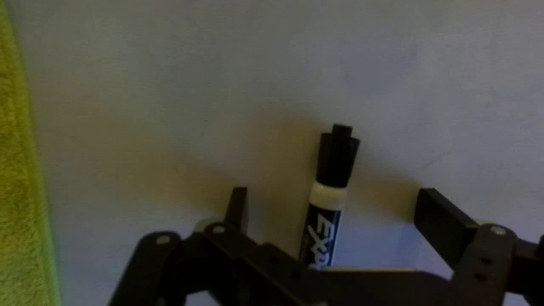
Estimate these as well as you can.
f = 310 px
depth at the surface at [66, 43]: 6 in
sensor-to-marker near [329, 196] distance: 6 in
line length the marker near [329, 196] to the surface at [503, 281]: 3 in
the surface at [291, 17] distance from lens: 6 in
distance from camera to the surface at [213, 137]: 6 in
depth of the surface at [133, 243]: 7 in
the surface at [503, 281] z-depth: 3 in
